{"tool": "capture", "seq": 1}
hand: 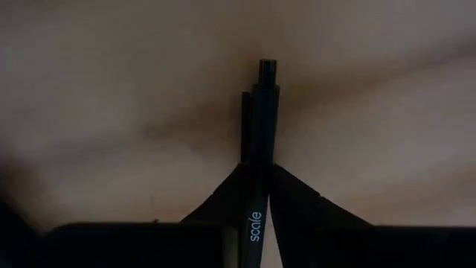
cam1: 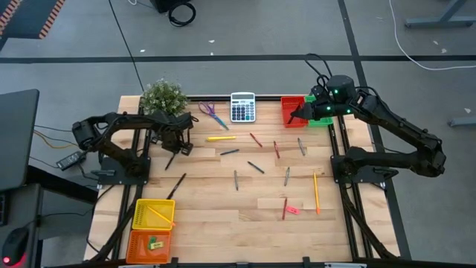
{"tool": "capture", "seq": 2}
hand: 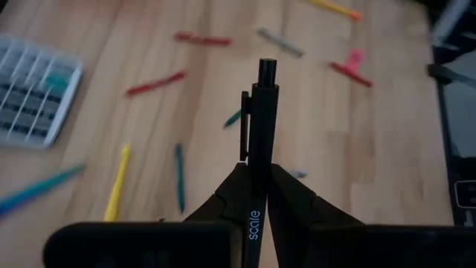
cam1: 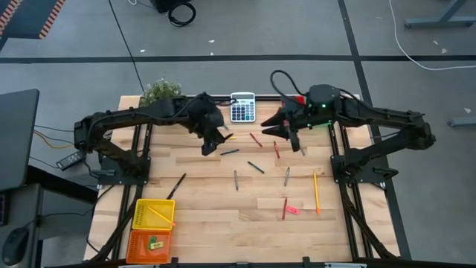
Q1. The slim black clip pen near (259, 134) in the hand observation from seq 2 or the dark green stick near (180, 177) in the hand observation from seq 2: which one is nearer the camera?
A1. The slim black clip pen

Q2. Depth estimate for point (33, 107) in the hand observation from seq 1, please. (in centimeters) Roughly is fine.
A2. ~10 cm

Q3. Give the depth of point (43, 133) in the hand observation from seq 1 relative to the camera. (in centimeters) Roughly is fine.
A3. ~10 cm

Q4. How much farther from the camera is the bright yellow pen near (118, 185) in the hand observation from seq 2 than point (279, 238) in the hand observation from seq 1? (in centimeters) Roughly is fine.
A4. 20 cm

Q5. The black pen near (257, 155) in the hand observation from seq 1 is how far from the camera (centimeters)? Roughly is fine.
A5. ~10 cm

